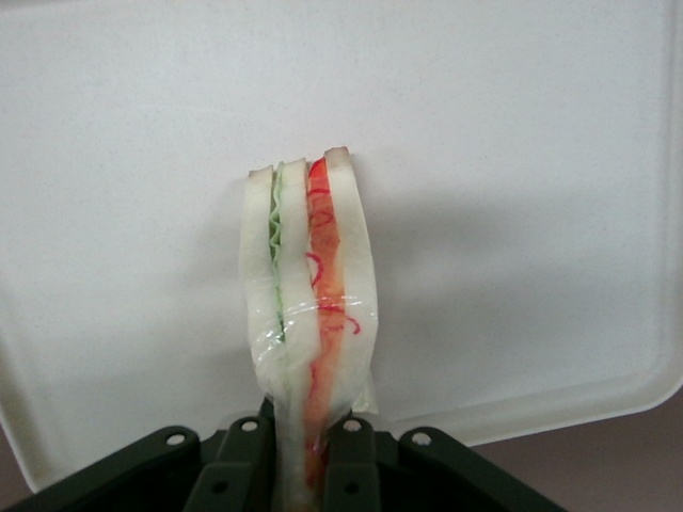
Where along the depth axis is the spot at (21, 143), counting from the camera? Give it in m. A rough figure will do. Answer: 0.19 m
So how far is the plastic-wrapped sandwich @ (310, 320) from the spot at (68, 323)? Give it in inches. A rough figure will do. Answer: 6 in
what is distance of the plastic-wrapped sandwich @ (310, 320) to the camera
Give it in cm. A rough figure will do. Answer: 13 cm
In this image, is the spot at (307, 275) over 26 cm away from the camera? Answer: no
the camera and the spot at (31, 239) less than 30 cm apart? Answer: yes
